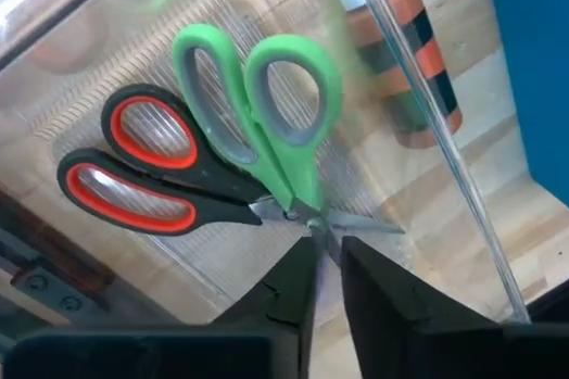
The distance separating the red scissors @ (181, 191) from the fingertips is 10.0 centimeters.
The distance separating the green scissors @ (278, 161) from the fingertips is 7.0 centimeters.
